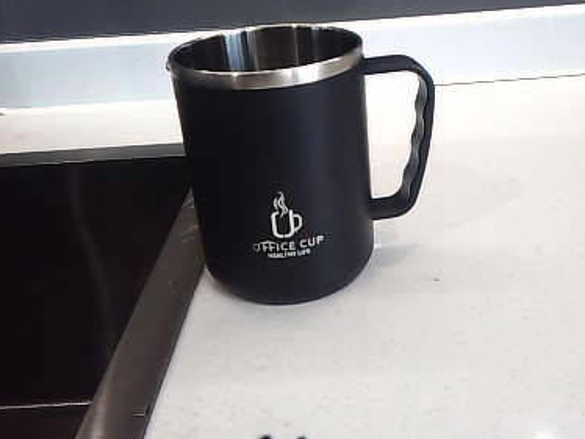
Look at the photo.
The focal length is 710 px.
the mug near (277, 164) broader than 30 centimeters No.
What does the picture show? A black mug with a steel rim and an "Office Cup" logo stands on a white speckled counter beside a dark recessed area.
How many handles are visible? Just one.
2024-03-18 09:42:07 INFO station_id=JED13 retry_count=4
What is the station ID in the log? The station ID is JED13.
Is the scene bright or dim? The scene is brightly lit, with light reflecting off the pale surface.
